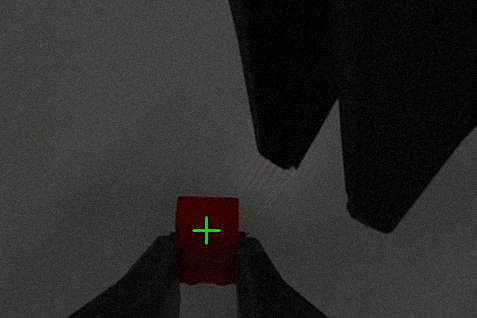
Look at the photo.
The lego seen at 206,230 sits thirteen centimetres from the camera.
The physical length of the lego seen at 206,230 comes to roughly two centimetres.
